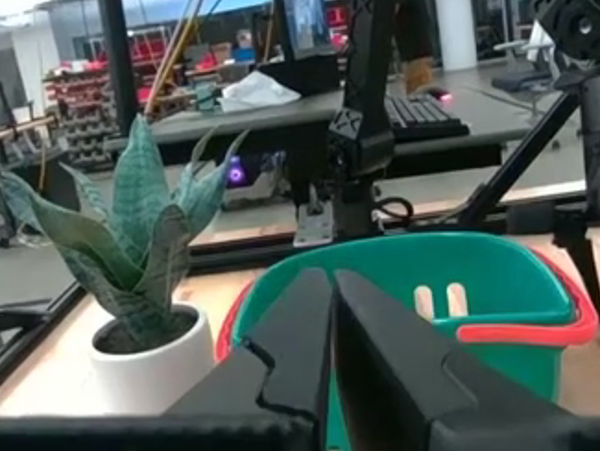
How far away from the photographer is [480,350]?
351mm

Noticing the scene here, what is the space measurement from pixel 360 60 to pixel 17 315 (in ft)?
1.60

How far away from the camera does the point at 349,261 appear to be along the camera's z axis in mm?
552

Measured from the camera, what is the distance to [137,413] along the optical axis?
45.9 cm

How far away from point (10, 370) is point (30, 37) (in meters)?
4.74

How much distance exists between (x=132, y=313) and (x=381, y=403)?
42.1 centimetres

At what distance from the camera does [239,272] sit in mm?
830

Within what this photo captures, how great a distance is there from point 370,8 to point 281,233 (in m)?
0.35

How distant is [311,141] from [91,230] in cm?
61.7

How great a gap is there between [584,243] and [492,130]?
553 millimetres

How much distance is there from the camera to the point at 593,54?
0.47 metres

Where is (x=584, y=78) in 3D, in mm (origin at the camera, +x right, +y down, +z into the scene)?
(231, -120, 489)

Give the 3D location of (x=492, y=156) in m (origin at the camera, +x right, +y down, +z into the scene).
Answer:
(0.327, -0.120, 1.032)

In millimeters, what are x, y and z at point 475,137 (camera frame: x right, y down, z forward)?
(301, -152, 1036)

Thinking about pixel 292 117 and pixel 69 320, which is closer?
pixel 69 320

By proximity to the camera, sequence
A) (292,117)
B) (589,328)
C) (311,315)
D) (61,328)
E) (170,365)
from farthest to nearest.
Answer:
(292,117), (61,328), (170,365), (589,328), (311,315)

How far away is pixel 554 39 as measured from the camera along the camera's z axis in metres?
0.49

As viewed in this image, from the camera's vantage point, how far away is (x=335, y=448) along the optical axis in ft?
1.33

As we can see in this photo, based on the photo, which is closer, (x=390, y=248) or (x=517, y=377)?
(x=517, y=377)

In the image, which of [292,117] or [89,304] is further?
[292,117]

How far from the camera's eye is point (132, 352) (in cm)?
48.0

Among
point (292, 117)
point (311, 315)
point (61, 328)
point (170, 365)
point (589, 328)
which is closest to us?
point (311, 315)

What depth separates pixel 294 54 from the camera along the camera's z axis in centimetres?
125.9
